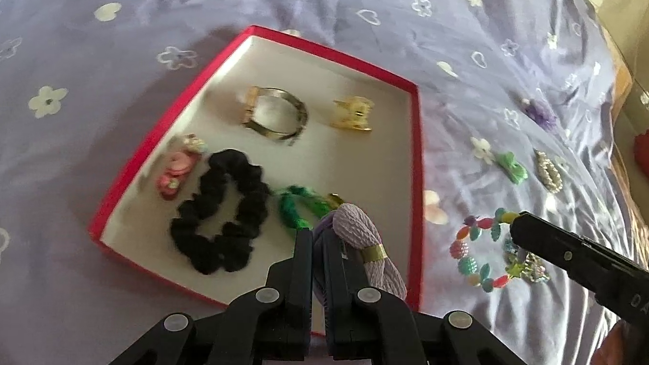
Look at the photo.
**Is the black scrunchie more than 3 centimetres wide, edge to edge?**
Yes.

